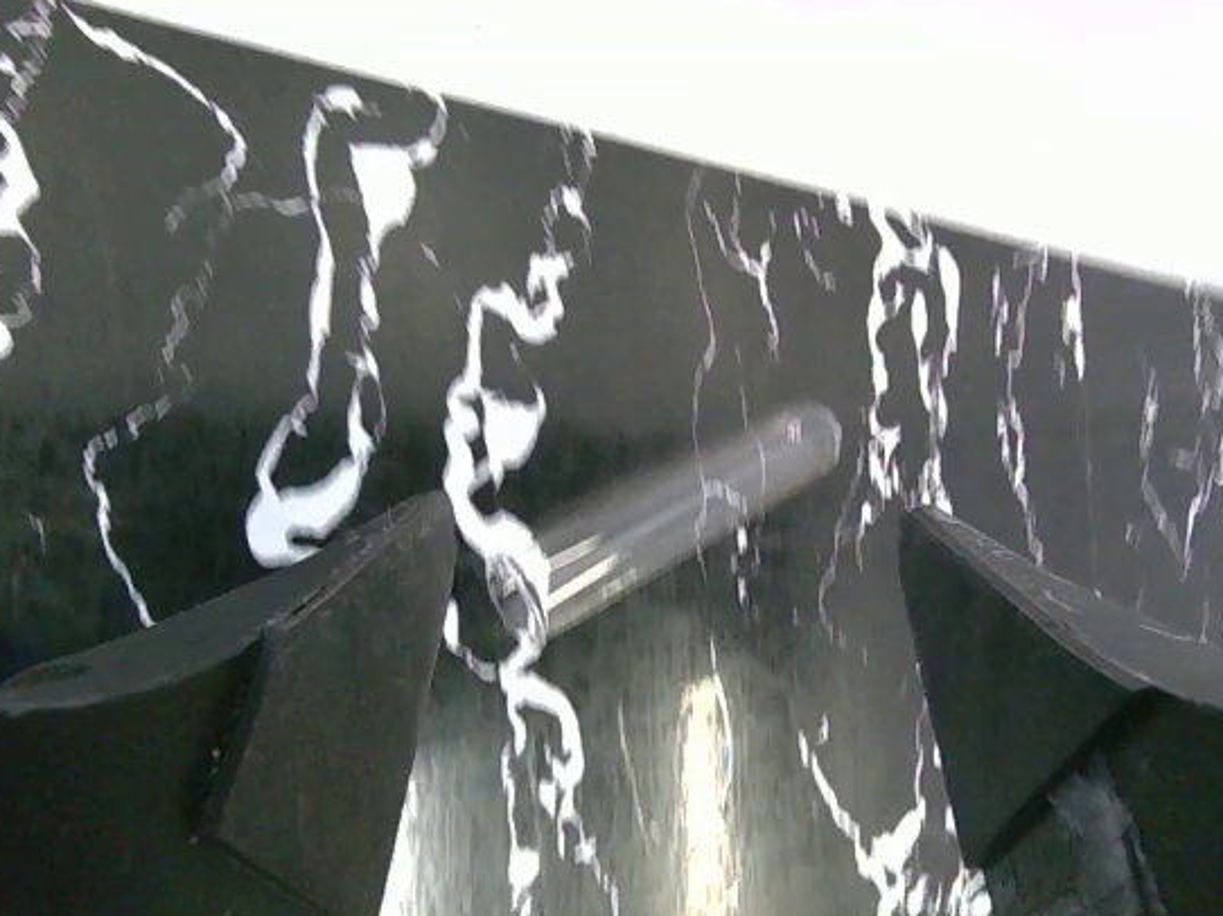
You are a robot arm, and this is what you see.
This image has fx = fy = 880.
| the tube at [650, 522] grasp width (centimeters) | 2.3 |
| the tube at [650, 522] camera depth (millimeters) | 221 |
